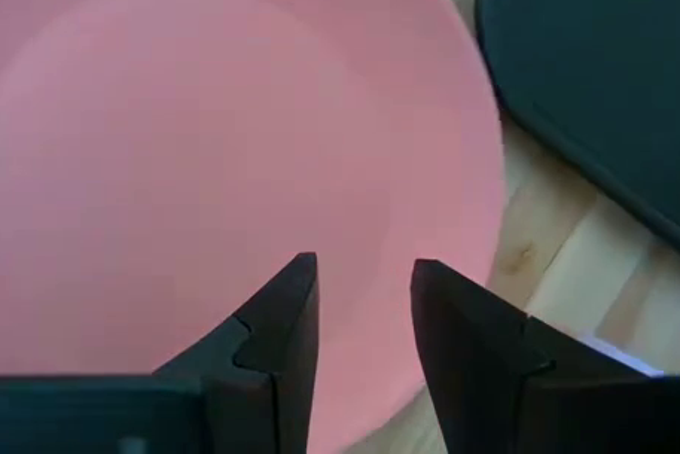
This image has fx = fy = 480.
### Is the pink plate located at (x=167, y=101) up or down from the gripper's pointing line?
up

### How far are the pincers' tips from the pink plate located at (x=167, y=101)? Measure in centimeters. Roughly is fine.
13 centimeters

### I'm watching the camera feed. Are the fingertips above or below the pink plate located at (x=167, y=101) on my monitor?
below

